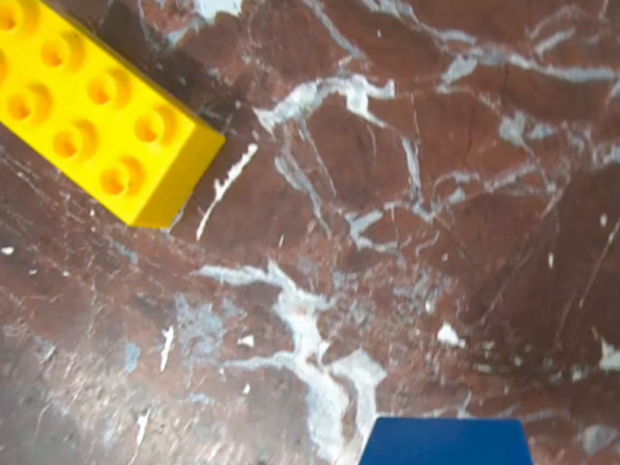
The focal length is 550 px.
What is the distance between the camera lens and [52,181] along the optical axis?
0.638ft

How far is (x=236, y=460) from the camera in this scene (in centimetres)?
17.4

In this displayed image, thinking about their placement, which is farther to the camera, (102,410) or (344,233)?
(102,410)

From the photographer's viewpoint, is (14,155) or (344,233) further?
(14,155)

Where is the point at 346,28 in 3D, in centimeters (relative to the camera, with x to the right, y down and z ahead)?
(1.2, -5.7, 16.9)

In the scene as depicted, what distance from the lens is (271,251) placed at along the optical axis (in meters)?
0.173

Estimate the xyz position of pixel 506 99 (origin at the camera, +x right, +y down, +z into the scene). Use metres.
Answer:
(0.058, -0.037, 0.154)

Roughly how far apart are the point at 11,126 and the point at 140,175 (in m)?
0.039

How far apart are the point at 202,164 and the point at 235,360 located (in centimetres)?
5.6

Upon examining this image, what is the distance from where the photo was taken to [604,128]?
0.146 m

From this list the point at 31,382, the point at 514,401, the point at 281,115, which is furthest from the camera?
the point at 31,382

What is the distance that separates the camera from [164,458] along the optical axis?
0.181 m

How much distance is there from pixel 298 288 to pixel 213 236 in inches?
1.19

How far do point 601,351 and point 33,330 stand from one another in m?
0.174

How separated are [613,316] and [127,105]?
0.146 m

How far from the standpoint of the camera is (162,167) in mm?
163

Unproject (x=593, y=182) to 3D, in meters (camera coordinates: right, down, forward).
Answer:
(0.082, -0.014, 0.146)

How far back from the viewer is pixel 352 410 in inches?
6.47

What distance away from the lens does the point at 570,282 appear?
0.482 feet

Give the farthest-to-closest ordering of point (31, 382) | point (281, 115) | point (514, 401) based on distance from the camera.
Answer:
point (31, 382)
point (281, 115)
point (514, 401)

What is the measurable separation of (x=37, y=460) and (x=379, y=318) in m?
0.115

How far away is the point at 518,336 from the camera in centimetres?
15.1

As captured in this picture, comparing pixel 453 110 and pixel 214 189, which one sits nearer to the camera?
pixel 453 110
